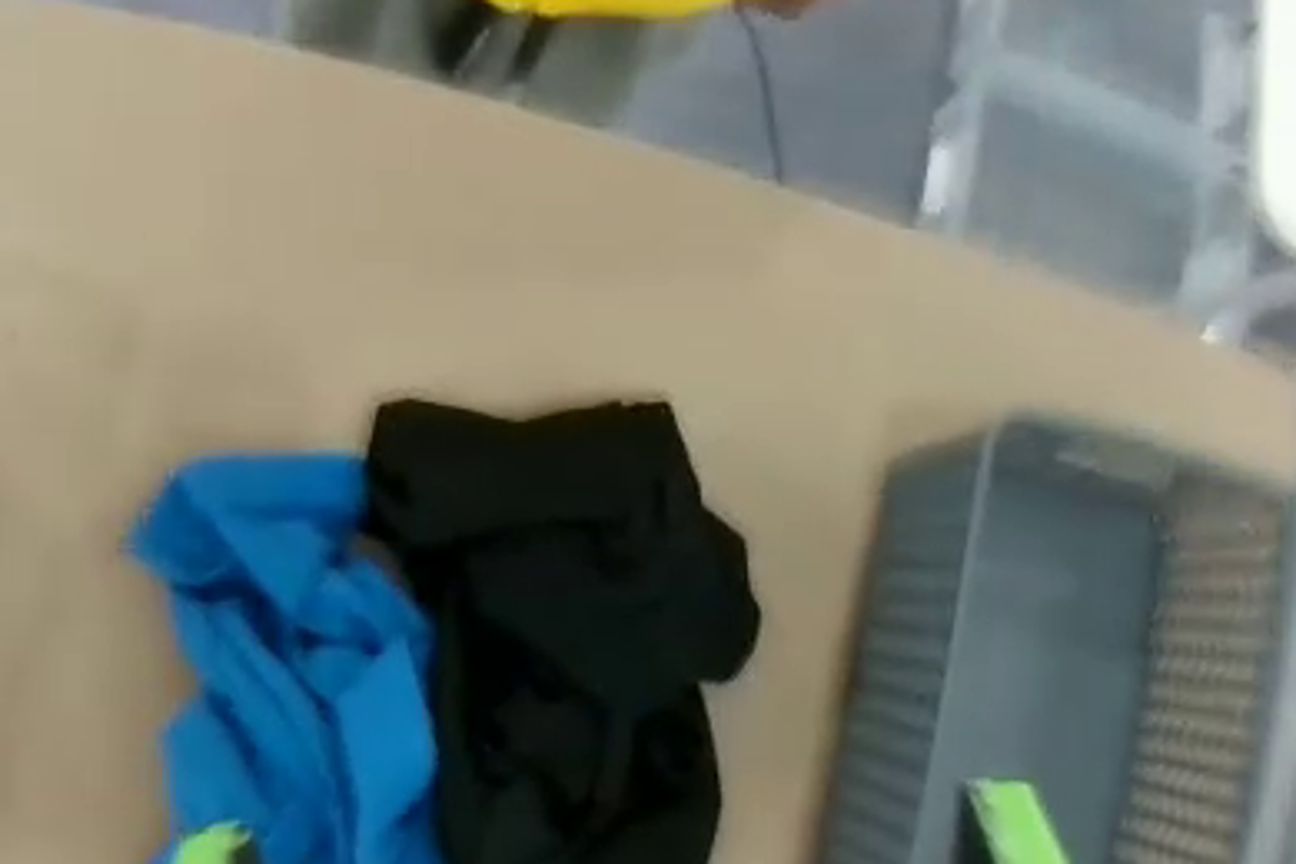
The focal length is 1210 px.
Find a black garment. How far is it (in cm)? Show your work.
Position in the image: (583, 586)
Edge pixels: (434, 674), (756, 609)
Span in pixels = sqrt((756 - 434)^2 + (674 - 609)^2) = 328 px
True span ≈ 15.3 cm
Distance = focal length * true span / span in pixels = 1210 * 15.3 / 328 = 56.4 cm
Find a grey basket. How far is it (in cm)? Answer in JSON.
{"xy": [1068, 613], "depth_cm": 72.2}
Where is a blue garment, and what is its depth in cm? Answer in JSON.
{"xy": [300, 742], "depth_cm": 53.9}
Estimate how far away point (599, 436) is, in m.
0.55
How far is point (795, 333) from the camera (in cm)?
67.8
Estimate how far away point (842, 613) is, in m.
0.68
